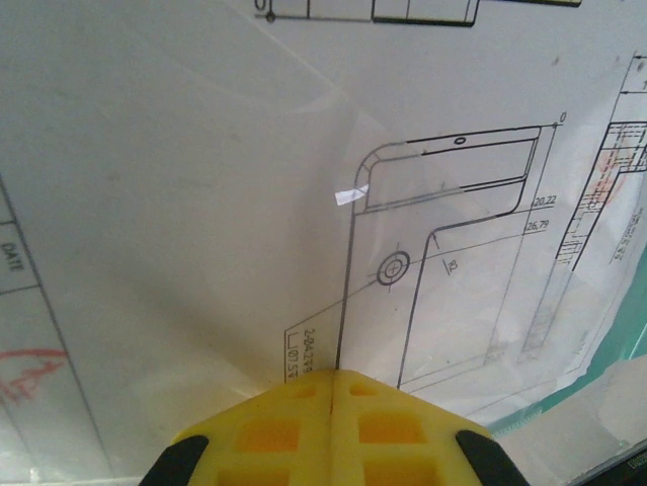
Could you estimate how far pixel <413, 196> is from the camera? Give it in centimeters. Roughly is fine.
roughly 9 centimeters
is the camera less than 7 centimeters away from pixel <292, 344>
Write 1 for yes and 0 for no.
0
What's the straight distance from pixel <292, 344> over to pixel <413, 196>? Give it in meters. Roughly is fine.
roughly 0.04 meters
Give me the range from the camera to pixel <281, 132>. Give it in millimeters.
roughly 69 millimeters
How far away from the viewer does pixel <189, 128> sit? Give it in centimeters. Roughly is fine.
roughly 6 centimeters
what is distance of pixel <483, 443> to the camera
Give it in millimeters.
roughly 60 millimeters
